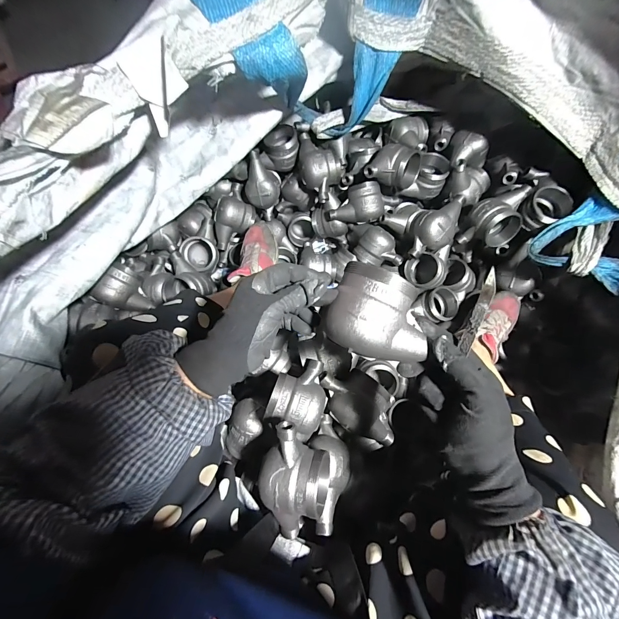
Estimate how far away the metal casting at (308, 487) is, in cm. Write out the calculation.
Edges: (320, 434), (287, 539)
Real span: about 14.8 cm
Apparent span = sqrt((320 - 287)^2 + (539 - 434)^2) = 110 px
Focal length: about 310 px
Depth = focal length * real span / apparent span = 310 * 14.8 / 110 = 41.7 cm
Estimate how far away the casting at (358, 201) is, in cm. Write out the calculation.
Edges: (325, 214), (383, 214)
Real span: about 14.2 cm
Apparent span = 383 - 325 = 58 px
Depth = focal length * real span / apparent span = 310 * 14.2 / 58 = 75.9 cm
